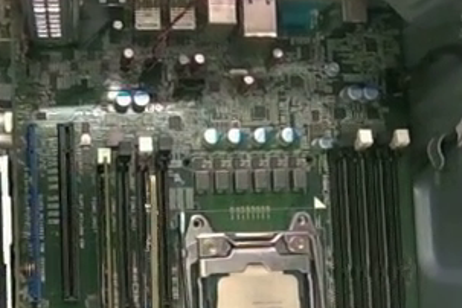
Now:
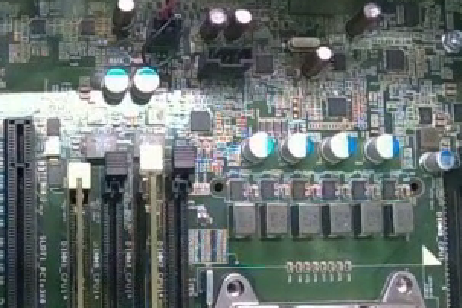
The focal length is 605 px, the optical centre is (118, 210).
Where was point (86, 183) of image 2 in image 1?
[108, 160]
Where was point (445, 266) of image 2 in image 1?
[328, 208]
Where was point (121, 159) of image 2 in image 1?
[127, 146]
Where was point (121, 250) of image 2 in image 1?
[128, 202]
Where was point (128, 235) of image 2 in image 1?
[132, 192]
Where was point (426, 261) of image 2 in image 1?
[316, 205]
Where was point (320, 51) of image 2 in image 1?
[246, 78]
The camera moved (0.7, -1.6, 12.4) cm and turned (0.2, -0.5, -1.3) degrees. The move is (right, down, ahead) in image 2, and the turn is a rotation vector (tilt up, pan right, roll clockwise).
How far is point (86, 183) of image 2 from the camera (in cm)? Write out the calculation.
In image 1: (108, 160)
Lens distortion: small
Corrected for the turn = (108, 160) rotated by (-0.2, 0.5, 1.3) degrees = (114, 162)
Shift in x = 114 - 86 = 28 px
Pixels from centre = 114 - 118 = -4 px
Depth = (focal length * move right - pixels from centre * move ahead) / shift = (605 * 0.7 - (-4) * 12.4) / 28 = (423.5 - (-49.6)) / 28 = 473.1 / 28 = 16.9 cm
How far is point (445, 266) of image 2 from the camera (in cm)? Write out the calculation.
In image 1: (328, 208)
Lens distortion: small
Corrected for the turn = (328, 208) rotated by (-0.2, 0.5, 1.3) degrees = (334, 215)
Shift in x = 334 - 445 = -111 px
Pixels from centre = 334 - 118 = 216 px
Depth = (focal length * move right - pixels from centre * move ahead) / shift = (605 * 0.7 - 216 * 12.4) / (-111) = (423.5 - 2678.4) / (-111) = -2254.9 / (-111) = 20.3 cm
